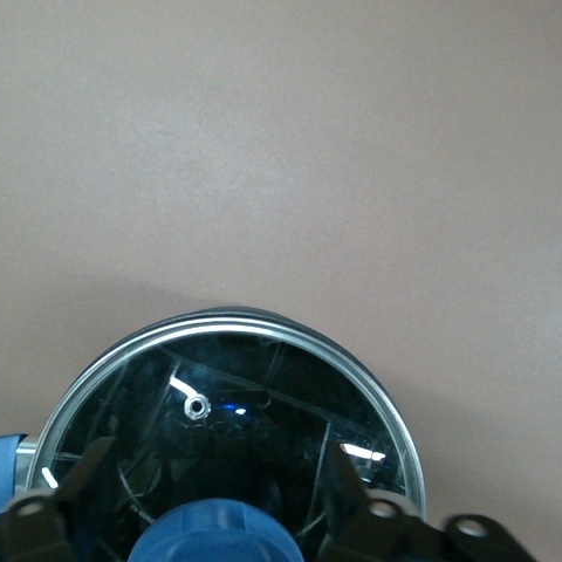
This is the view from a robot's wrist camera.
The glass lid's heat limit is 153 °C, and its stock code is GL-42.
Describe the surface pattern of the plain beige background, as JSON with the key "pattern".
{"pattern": "plain, no distinct pattern"}
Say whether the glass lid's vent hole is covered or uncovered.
Uncovered
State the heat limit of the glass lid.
153 °C
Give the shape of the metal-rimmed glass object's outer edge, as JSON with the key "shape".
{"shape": "round"}
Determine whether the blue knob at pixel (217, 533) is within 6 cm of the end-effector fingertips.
Yes
